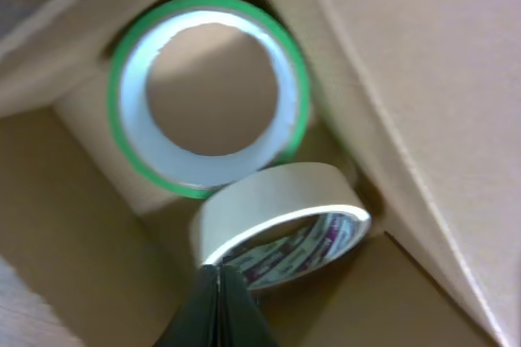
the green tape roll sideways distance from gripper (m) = 0.010 left
